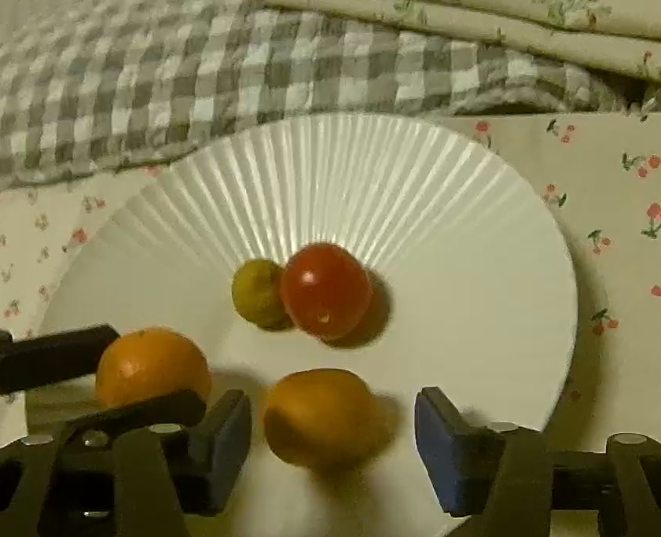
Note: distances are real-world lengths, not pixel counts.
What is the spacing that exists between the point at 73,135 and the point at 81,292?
16.1 cm

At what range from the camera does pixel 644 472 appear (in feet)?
0.245

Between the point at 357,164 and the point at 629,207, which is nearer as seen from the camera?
the point at 629,207

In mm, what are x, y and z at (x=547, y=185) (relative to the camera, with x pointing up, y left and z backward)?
(36, -95, -243)

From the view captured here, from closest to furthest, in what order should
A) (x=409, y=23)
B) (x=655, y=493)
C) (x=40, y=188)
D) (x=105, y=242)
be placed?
(x=655, y=493) → (x=105, y=242) → (x=409, y=23) → (x=40, y=188)

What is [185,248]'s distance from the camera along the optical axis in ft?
0.860

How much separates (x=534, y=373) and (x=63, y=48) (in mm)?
390

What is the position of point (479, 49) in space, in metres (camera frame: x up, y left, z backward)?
(0.115, -0.078, -0.287)

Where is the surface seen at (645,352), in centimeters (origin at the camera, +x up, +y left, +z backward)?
(-3.1, -11.3, -18.8)

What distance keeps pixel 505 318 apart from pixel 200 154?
167 millimetres

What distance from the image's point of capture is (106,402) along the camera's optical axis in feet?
0.610

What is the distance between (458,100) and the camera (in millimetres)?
276

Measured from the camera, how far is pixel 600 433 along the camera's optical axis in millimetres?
178

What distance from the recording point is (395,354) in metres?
0.218

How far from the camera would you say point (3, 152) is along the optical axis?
0.373 metres

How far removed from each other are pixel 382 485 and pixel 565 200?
0.478ft

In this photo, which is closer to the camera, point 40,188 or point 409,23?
point 409,23

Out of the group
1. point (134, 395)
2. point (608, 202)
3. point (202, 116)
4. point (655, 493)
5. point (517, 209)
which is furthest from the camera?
point (202, 116)

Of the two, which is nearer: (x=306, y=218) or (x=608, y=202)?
(x=608, y=202)

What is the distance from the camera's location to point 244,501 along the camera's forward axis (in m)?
0.181

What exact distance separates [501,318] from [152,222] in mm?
163

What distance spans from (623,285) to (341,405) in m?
0.130

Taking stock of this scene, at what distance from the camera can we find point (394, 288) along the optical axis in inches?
9.21
